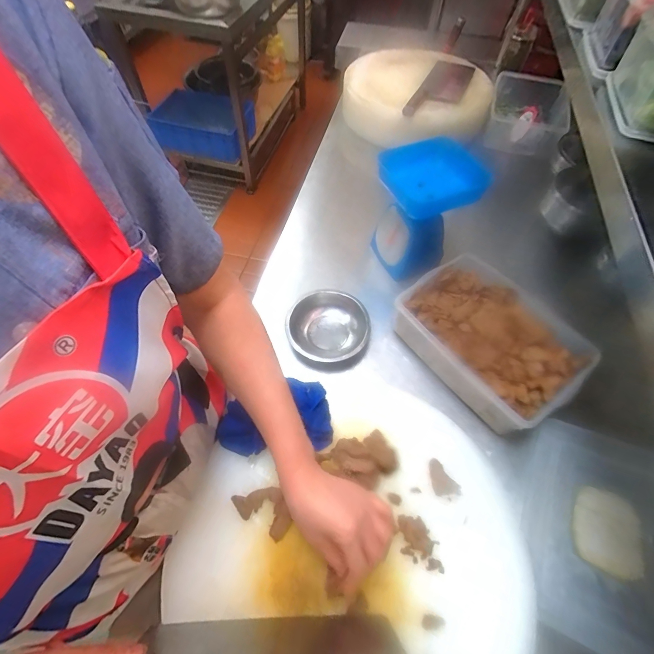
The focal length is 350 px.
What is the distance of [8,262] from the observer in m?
0.165

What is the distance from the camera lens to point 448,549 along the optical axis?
0.402 meters

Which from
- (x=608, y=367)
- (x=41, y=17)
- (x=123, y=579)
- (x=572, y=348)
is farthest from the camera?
(x=608, y=367)

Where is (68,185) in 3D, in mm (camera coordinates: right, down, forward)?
(-135, -74, 181)

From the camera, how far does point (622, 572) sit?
1.459 feet

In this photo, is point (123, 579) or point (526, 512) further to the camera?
point (526, 512)

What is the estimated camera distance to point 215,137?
1709mm

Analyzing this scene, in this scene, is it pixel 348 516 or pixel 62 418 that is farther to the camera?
pixel 348 516

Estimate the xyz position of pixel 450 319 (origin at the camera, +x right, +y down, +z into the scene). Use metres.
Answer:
(0.211, -0.013, 0.590)

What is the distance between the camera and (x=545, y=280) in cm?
83.1

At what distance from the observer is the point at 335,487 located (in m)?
0.363

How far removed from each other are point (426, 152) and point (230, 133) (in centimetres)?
141.9

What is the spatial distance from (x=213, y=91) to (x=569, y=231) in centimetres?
168.7

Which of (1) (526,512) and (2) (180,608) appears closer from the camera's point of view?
(2) (180,608)

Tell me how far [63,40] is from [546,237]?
2.927 ft

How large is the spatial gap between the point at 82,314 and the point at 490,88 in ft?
3.280

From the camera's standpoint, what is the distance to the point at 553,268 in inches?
32.02

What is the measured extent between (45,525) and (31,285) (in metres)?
0.142

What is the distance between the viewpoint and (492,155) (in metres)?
0.928

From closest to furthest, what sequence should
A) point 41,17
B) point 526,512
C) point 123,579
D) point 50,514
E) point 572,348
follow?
point 41,17, point 50,514, point 123,579, point 526,512, point 572,348

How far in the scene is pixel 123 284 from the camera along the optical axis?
0.708ft

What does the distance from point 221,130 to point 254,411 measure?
5.762ft

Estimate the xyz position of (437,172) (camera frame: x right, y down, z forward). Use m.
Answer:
(0.186, -0.259, 0.581)
